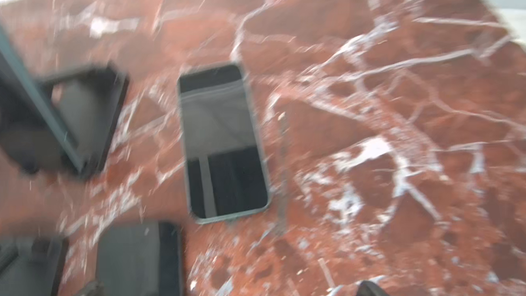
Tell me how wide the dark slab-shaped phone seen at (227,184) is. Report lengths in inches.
2.7 in
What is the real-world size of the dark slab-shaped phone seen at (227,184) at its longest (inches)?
5.7 in
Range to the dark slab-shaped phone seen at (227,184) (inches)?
9.2 in
